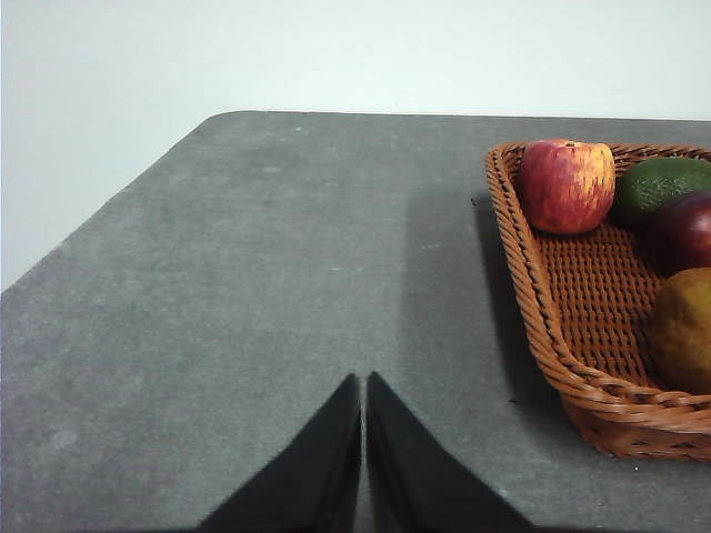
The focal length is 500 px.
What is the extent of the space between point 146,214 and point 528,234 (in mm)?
324

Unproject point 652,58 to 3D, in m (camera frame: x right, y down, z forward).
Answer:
(0.370, -0.269, 0.649)

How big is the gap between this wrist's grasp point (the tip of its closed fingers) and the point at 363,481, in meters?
0.127

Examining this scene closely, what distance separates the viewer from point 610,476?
0.232m

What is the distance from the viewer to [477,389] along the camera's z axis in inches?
10.84

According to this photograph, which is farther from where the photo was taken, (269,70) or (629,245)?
(269,70)

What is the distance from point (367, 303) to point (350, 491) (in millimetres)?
238

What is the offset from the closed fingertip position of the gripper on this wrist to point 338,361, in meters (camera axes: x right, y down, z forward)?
(-0.016, 0.025, 0.170)

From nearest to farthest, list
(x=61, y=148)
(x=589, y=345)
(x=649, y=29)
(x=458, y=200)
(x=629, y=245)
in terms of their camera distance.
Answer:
1. (x=589, y=345)
2. (x=629, y=245)
3. (x=458, y=200)
4. (x=649, y=29)
5. (x=61, y=148)

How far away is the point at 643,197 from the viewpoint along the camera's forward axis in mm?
371

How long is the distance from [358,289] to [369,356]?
0.068m

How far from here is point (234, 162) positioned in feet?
1.808

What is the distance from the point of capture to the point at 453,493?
2.90 inches

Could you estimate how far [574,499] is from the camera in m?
0.223

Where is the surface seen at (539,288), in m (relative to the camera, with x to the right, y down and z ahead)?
(0.089, 0.011, 0.256)

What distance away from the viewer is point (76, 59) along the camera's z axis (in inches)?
27.27

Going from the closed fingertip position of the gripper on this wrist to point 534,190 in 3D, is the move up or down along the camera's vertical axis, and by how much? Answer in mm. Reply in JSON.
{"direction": "up", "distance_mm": 86}

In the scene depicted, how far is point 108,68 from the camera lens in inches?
27.44

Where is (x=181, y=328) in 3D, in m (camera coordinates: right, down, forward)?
(-0.114, 0.038, 0.317)

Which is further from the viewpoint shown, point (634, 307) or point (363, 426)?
point (634, 307)

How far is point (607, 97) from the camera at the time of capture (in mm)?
678

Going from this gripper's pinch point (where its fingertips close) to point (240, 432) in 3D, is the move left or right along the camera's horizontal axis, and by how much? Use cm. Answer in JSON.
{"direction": "left", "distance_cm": 6.2}

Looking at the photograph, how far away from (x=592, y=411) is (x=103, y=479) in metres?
0.212

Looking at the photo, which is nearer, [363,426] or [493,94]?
[363,426]

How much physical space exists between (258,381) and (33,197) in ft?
2.362

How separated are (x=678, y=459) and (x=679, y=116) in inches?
23.99

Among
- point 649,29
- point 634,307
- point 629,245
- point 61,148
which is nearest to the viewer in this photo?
point 634,307
